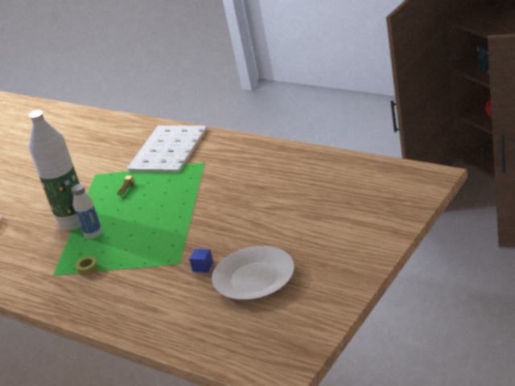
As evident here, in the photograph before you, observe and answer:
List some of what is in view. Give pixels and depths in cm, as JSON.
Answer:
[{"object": "bottle", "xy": [54, 170], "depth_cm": 223.7}]

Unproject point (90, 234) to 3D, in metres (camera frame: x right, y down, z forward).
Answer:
(-0.407, 0.101, 2.277)

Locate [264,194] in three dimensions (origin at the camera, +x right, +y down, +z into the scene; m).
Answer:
(0.017, 0.003, 2.309)

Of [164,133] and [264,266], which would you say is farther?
[164,133]

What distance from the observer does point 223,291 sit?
2.00m

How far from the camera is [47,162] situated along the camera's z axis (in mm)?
2222

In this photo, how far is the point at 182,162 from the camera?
2483 mm

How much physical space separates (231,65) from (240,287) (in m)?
2.57

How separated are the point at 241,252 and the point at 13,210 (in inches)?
28.16

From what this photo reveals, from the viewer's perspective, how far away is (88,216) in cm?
225.0

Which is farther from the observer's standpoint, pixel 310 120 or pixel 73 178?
pixel 310 120

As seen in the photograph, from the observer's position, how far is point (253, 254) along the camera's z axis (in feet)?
6.86

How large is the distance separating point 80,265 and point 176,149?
0.51 metres

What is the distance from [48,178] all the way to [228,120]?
182.0 cm

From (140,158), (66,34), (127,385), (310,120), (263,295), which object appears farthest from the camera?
(66,34)

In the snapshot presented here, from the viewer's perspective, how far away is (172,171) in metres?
2.47

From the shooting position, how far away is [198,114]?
410.0 cm

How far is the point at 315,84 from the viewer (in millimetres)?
4113
